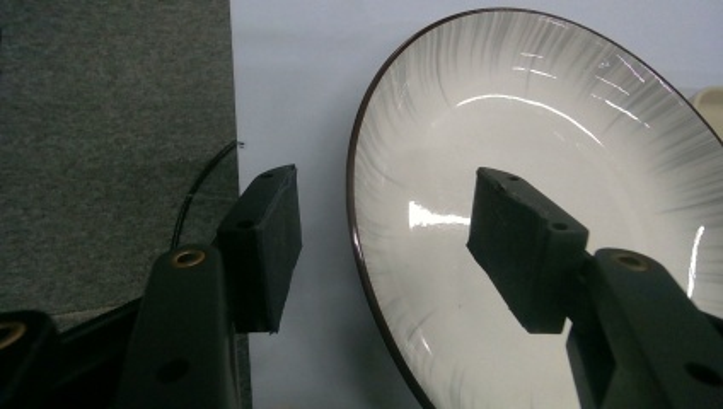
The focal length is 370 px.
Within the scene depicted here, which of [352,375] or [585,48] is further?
[585,48]

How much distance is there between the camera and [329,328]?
0.124 m

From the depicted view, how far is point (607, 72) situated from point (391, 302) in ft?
0.497

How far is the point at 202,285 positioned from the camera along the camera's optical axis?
0.208 feet

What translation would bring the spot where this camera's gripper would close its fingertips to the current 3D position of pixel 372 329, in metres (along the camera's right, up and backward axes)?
(-0.001, -0.047, -0.019)

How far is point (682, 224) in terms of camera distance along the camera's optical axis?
6.62 inches

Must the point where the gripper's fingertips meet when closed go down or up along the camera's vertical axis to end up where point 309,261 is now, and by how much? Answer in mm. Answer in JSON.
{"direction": "down", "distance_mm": 25}

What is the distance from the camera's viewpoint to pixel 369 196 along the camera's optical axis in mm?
122

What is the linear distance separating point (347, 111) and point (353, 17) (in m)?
0.050

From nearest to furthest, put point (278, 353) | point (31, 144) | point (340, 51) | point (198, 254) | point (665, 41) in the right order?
point (198, 254) → point (278, 353) → point (340, 51) → point (665, 41) → point (31, 144)

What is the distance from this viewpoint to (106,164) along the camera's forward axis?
2.383ft

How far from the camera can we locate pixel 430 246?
5.26 inches

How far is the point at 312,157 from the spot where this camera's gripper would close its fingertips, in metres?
0.045

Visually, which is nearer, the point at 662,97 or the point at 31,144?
the point at 662,97

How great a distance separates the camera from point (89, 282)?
0.659m

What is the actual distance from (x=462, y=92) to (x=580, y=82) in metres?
0.063

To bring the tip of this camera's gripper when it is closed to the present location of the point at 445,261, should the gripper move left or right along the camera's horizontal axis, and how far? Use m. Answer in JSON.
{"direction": "right", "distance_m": 0.026}

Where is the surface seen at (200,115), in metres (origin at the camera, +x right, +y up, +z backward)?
(-0.355, 0.198, -0.811)

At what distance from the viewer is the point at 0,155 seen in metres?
0.683

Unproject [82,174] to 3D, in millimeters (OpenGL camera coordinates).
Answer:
(-540, 58, -710)

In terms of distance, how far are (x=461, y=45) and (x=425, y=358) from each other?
120mm

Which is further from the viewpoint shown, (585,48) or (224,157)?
(224,157)

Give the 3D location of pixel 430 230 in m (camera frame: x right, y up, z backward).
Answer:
(0.025, -0.010, -0.136)

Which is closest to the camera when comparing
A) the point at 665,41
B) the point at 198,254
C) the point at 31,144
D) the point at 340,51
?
the point at 198,254

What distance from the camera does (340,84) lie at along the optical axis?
157 millimetres
